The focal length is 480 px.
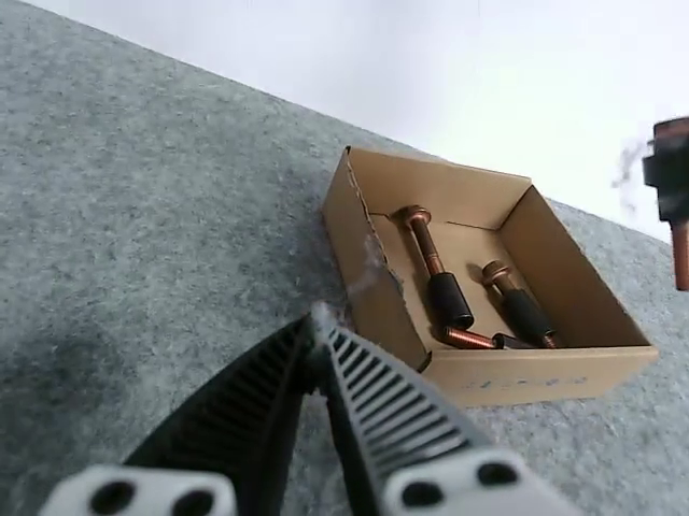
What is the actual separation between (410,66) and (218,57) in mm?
157

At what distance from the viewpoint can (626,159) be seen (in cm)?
44.5

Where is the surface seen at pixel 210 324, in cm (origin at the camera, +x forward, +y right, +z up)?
(23.5, -6.4, -3.2)

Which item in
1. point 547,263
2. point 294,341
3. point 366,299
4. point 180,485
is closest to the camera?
point 180,485

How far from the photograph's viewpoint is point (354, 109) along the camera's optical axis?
0.424 metres

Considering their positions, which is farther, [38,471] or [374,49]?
[374,49]

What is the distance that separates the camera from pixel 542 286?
341 millimetres

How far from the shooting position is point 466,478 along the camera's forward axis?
72 mm

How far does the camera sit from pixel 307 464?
0.668 feet

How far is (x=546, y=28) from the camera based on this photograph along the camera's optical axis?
373 millimetres

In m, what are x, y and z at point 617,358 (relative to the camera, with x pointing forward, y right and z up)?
(0.251, 0.141, -0.052)

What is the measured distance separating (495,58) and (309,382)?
0.358 m

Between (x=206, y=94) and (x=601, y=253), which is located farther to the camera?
(x=601, y=253)

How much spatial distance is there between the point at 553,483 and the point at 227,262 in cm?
20.1

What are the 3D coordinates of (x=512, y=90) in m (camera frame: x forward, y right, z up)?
(0.407, 0.142, 0.140)

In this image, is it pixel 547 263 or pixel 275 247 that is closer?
pixel 275 247

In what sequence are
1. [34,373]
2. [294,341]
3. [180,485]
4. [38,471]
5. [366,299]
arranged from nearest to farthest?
1. [180,485]
2. [294,341]
3. [38,471]
4. [34,373]
5. [366,299]

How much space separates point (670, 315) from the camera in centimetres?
40.1

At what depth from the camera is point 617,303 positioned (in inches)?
11.49

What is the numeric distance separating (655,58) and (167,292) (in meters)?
0.403

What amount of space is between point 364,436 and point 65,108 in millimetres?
310

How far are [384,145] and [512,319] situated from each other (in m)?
0.197

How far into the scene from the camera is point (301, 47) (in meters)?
0.390
